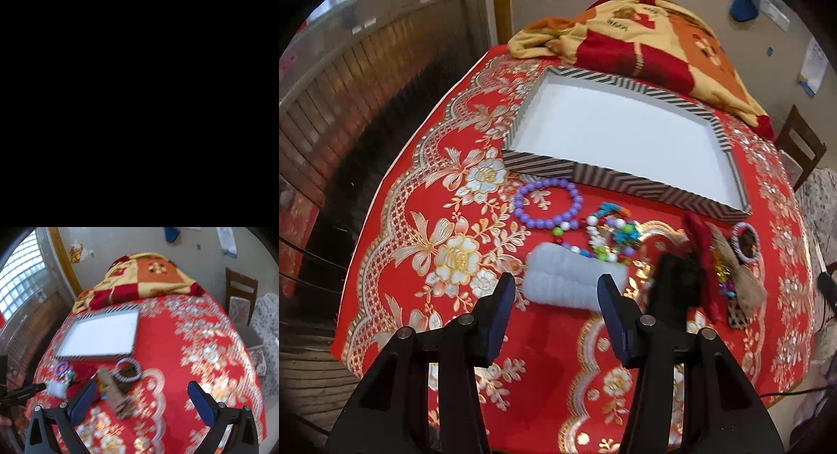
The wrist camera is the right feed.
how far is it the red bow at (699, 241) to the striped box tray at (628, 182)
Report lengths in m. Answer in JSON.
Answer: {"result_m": 0.094}
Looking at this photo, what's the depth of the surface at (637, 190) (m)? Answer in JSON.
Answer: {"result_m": 0.219}
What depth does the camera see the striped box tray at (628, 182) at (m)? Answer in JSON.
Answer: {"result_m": 0.211}
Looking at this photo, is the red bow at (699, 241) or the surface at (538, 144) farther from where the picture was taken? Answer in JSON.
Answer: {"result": "surface at (538, 144)"}
